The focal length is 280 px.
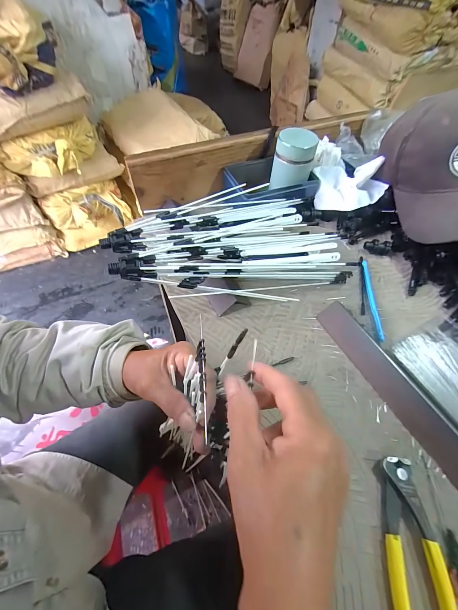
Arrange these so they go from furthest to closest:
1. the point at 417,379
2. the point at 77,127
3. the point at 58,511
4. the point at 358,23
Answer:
the point at 358,23 → the point at 77,127 → the point at 58,511 → the point at 417,379

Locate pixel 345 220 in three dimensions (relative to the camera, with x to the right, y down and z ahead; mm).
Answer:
(208, -151, 492)

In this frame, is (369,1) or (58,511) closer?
(58,511)

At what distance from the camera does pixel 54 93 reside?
1.173 m

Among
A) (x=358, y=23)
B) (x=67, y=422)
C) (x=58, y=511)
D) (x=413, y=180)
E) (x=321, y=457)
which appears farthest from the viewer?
(x=358, y=23)

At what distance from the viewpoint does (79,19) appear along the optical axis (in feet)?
4.981

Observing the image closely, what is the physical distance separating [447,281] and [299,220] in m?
0.242

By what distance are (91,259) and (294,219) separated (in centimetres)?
147.8

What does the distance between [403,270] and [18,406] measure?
0.565m

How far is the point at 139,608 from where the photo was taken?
0.354 m

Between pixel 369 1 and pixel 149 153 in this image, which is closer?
pixel 149 153

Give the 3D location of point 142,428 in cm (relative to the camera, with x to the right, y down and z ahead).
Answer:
(-17.1, 24.5, 54.7)

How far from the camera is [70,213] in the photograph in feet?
4.738

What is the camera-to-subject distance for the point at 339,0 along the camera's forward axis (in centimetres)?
183.0

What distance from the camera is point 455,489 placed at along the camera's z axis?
0.882 feet

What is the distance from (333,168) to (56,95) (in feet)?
4.338

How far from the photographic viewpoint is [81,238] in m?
1.539

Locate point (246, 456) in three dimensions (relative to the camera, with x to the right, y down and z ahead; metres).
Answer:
(0.010, 0.083, 0.151)

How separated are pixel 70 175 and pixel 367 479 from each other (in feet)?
5.403

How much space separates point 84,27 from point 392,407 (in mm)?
2305

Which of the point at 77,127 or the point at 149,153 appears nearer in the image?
the point at 149,153

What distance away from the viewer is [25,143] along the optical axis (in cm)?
119.6

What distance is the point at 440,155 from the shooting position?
15.23 inches
